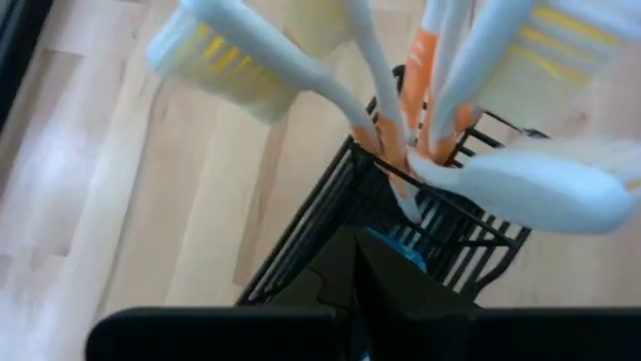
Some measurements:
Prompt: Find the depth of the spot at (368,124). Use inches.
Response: 4 in.

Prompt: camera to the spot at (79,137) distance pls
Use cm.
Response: 26 cm.

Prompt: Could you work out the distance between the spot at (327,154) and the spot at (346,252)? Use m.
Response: 0.15 m.

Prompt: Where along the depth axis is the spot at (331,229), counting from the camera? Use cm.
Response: 21 cm.

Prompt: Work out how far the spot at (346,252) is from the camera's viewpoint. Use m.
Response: 0.09 m.

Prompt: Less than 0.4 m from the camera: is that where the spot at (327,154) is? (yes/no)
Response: Yes.

